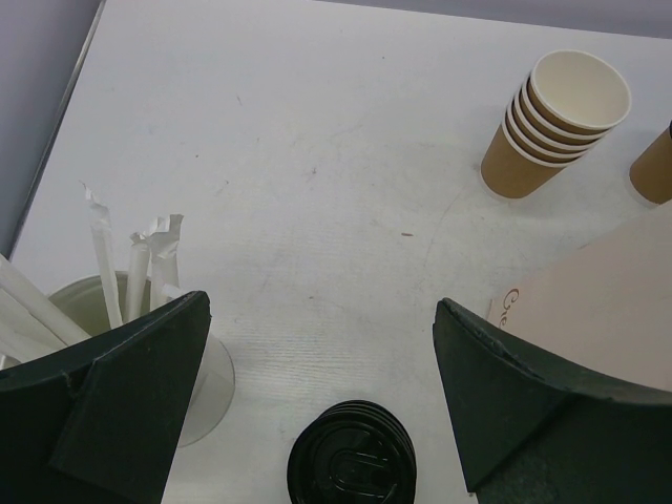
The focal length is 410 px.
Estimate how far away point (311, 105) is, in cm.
49.6
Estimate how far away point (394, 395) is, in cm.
37.7
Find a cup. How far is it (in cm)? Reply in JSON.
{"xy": [580, 93], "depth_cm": 35.3}
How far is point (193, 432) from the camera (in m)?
0.338
